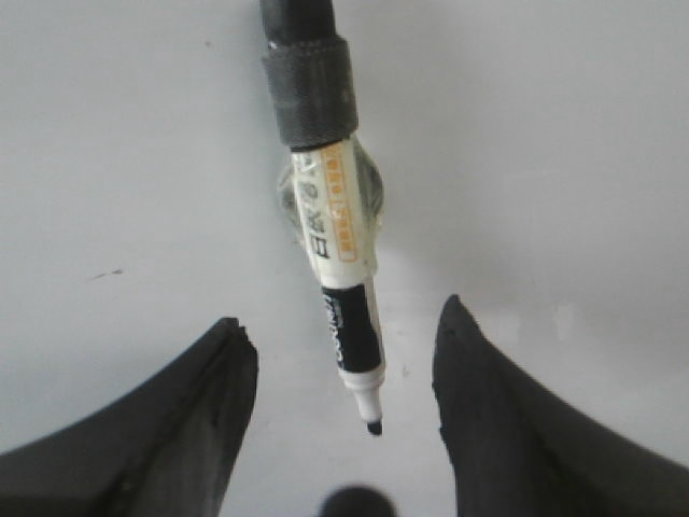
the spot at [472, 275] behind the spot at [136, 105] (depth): 34 mm
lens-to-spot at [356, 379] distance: 161 mm
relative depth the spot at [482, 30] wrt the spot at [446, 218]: -26 mm
